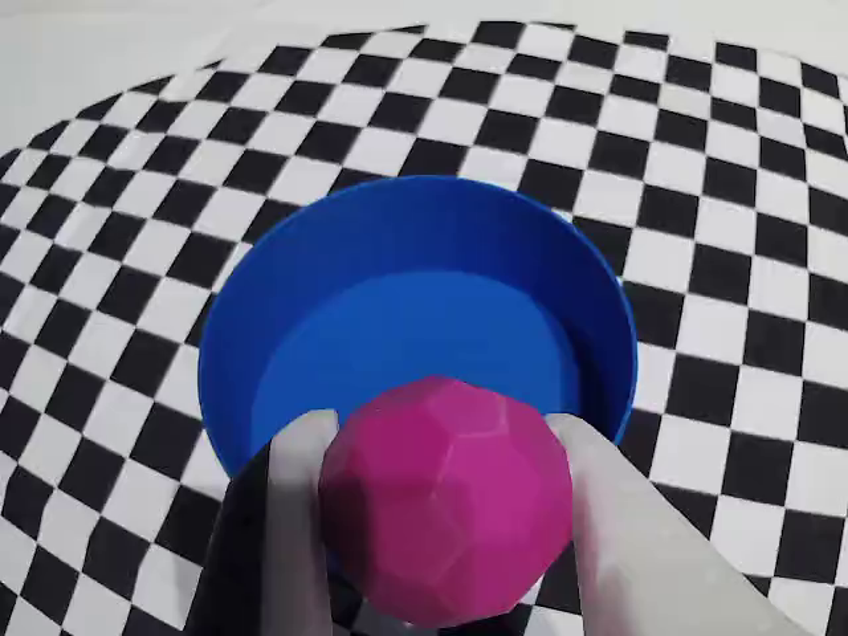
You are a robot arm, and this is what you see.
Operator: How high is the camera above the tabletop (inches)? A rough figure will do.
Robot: 7 inches
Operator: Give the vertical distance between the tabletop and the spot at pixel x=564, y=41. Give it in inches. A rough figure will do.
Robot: 0 inches
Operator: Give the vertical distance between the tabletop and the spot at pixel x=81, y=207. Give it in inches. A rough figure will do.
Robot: 0 inches
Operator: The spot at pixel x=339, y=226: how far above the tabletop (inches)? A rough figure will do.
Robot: 1 inch
